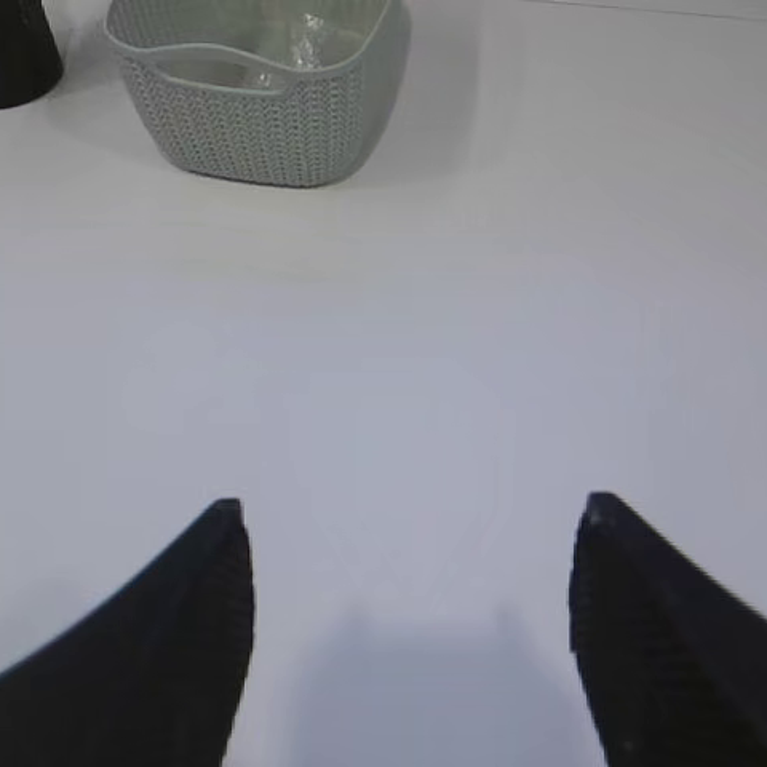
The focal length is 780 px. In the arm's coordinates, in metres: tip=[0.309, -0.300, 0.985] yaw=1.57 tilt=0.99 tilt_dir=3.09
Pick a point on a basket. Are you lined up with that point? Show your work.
Basket: at (262, 120)
Going straight down, the gripper lands at: (364, 719)
Offset right in the picture ≈ -0.062 m
Offset up in the picture ≈ 0.302 m
Picture right, in the arm's axes = (cos(yaw), sin(yaw)) = (cos(1.57), sin(1.57)) = (0.001, 1.000)
Picture up, in the arm's axes = (-sin(yaw), cos(yaw)) = (-1.000, 0.001)
Move = offset right × picture right + offset up × picture up = -0.062 × (0.001, 1.000) + 0.302 × (-1.000, 0.001) = (-0.302, -0.062) m
New position = tip + move = (0.309, -0.300) + (-0.302, -0.062) = (0.007, -0.362) m
Distance to move = √((-0.302)² + (-0.062)²) = 0.308 m
Lined up (within 0.02 m)? 0.308 ≥ 0.02, so no
